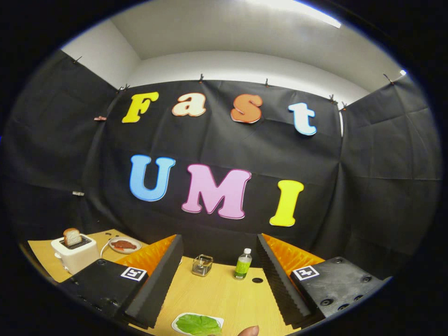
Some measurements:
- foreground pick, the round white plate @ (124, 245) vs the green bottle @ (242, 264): The green bottle.
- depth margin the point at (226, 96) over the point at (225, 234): 16.4 centimeters.
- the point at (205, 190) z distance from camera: 79.9 centimeters.
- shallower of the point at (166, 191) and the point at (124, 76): The point at (166, 191).
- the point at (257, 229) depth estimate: 74.0 centimeters.
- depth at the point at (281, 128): 83.5 centimeters.
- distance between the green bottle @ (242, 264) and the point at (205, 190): 46.6 centimeters.
